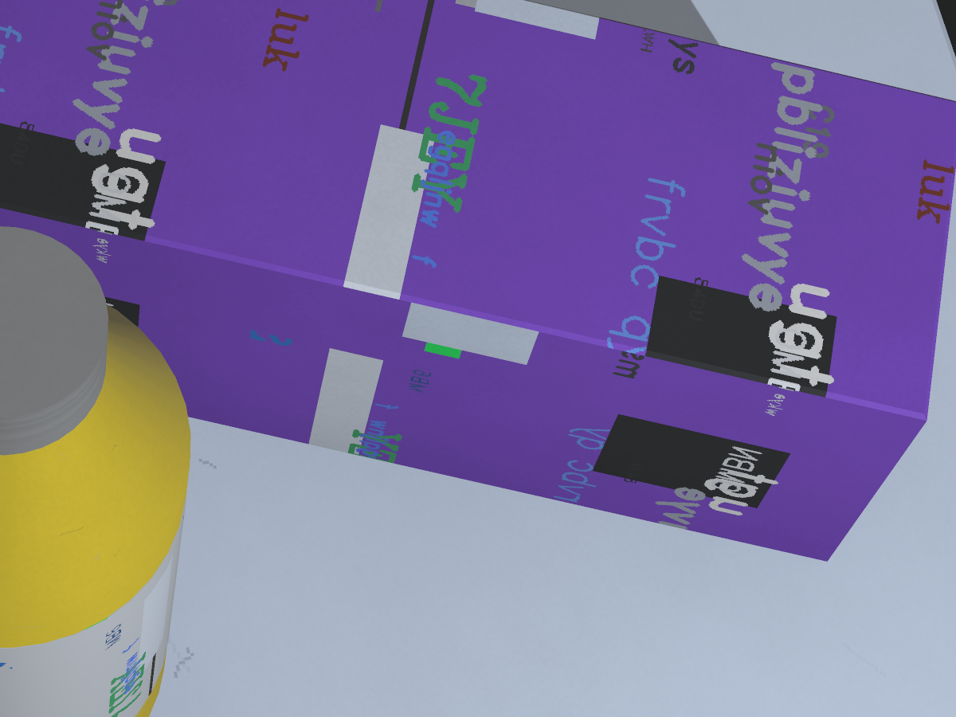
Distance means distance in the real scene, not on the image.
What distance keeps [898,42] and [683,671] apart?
0.157 meters

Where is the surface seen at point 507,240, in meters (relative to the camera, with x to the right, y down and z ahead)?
(0.005, -0.021, 0.476)

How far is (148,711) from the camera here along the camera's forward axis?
496mm

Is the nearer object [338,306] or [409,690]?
[338,306]

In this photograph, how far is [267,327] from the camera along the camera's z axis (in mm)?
488

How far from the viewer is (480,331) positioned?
0.474 metres

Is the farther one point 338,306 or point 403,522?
point 403,522

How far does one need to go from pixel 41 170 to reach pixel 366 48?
0.064m

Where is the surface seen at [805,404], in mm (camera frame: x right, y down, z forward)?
(58, 8, 476)

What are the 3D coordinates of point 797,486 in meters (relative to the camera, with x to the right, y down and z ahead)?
(0.060, 0.024, 0.506)

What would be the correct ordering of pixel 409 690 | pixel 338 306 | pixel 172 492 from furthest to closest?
pixel 409 690
pixel 338 306
pixel 172 492

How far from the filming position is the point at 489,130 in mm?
486

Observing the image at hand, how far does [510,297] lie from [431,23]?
0.187 feet

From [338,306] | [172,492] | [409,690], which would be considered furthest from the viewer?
[409,690]

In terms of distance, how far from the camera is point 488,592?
521 mm

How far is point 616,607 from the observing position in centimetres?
52.4

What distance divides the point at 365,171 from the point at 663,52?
0.062 meters

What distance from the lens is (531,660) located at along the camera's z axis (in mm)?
516

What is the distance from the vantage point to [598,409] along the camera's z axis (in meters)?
0.493

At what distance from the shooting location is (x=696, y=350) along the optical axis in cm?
47.2

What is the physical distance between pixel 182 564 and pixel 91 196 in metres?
0.082

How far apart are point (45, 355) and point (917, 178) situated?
7.30 inches
